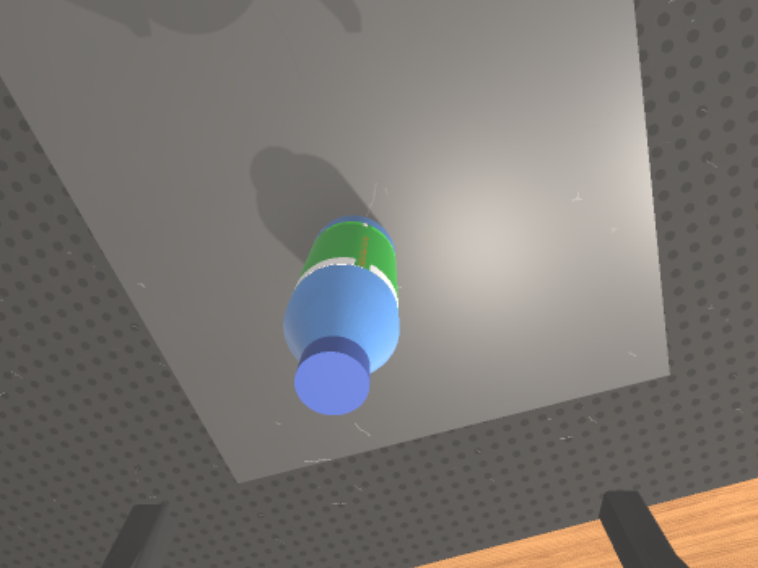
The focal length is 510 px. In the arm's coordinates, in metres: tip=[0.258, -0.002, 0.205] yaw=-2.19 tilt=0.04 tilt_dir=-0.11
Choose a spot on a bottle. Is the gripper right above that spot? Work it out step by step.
Bottle: pixel (344, 314)
Going straight down, the gripper lands at: (385, 208)
Gap right in the picture ≈ -0.018 m
Gap up in the picture ≈ -0.014 m
Picture right, in the arm's axes = (cos(yaw), sin(yaw)) = (cos(-2.19), sin(-2.19)) = (-0.580, -0.814)
Picture up, in the arm's axes = (-sin(yaw), cos(yaw)) = (0.814, -0.580)
Move = gap right · picture right + gap up · picture up = -0.018 · (-0.580, -0.814) + (-0.014) · (0.814, -0.580) = (-0.001, 0.023) m
Target = tip + move = (0.258, -0.002) + (-0.001, 0.023) = (0.257, 0.021) m
Length of the move = √((-0.001)² + 0.023²) = 0.023 m
Lined up (within 0.02 m)? 0.023 ≥ 0.02, so no
